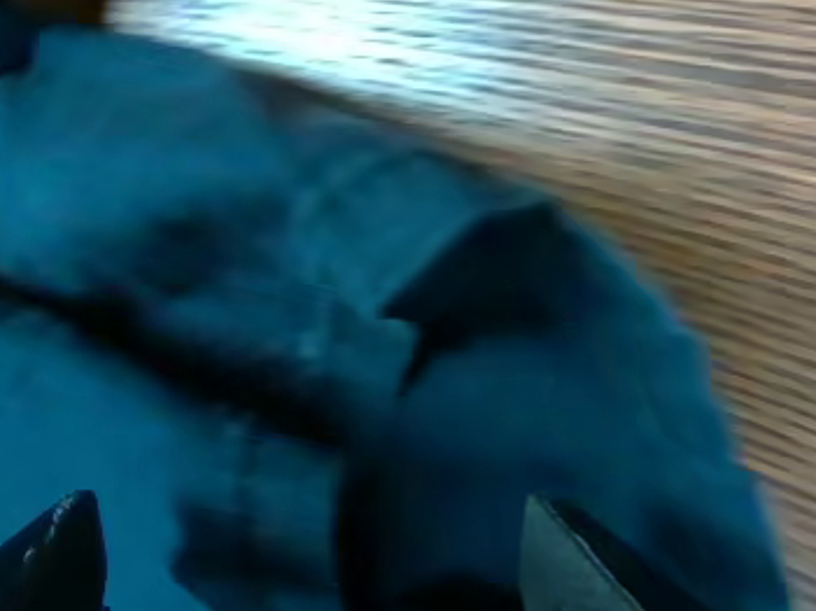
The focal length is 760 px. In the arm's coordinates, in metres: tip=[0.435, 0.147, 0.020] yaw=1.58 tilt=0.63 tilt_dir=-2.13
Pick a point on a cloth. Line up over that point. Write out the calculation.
Cloth: at (101, 276)
Going straight down, the gripper lands at: (417, 466)
Gap right in the image ≈ -0.054 m
Gap up in the image ≈ 0.027 m
Image right, in the arm's axes = (cos(yaw), sin(yaw)) = (cos(1.58), sin(1.58)) = (-0.009, 1.000)
Image up, in the arm's axes = (-sin(yaw), cos(yaw)) = (-1.000, -0.009)
Move = gap right × image right + gap up × image up = -0.054 × (-0.009, 1.000) + 0.027 × (-1.000, -0.009) = (-0.027, -0.054) m
New position = tip + move = (0.435, 0.147) + (-0.027, -0.054) = (0.408, 0.093) m
Distance to move = √((-0.027)² + (-0.054)²) = 0.060 m
Lined up before the move (within 0.02 m)? 0.060 ≥ 0.02, so no
